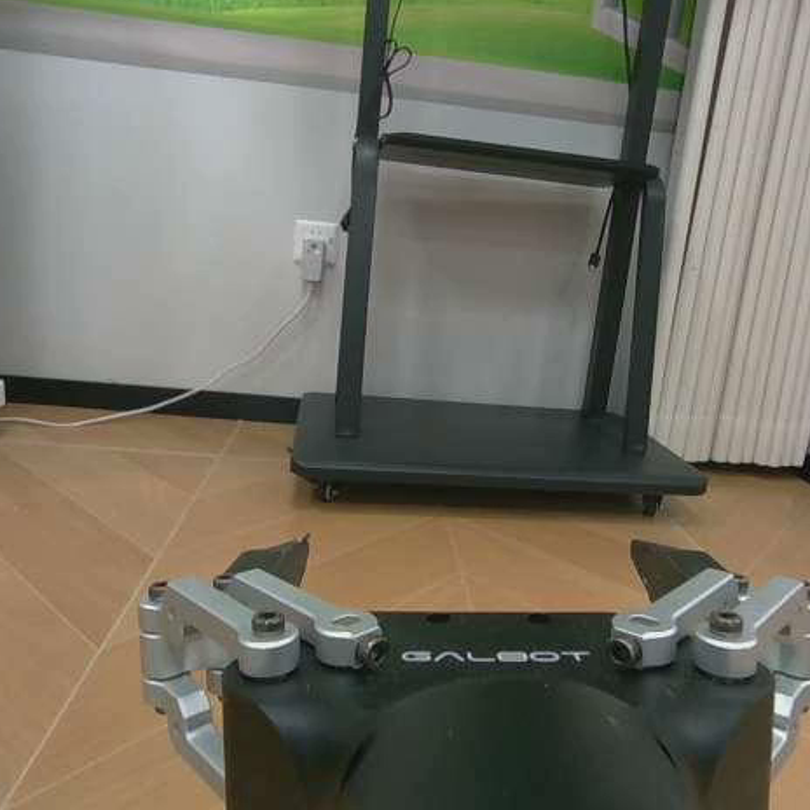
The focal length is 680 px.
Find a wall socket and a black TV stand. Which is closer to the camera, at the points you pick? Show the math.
Wall socket: at (313, 238), depth ≈ 138.8 cm
Black TV stand: at (355, 439), depth ≈ 115.3 cm
Compare the depths: 115.3 < 138.8
Answer: black TV stand
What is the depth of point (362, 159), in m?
1.13
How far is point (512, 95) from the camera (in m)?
1.37
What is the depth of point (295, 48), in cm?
130.6
